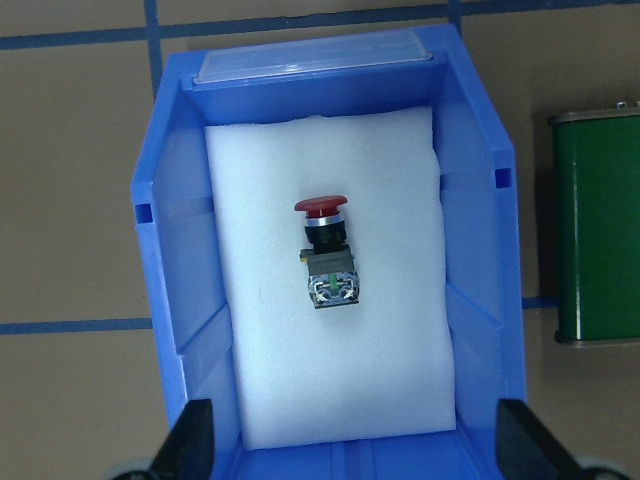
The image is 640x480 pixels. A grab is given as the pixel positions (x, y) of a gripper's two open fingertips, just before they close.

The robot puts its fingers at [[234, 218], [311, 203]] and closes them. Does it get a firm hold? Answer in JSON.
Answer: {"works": false, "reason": "finger_hits_object"}

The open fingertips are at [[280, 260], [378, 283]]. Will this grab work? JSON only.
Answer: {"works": true}

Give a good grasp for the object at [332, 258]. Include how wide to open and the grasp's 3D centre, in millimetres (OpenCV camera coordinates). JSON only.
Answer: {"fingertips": [[287, 256], [364, 244]], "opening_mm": 58, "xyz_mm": [2, 6, 347]}

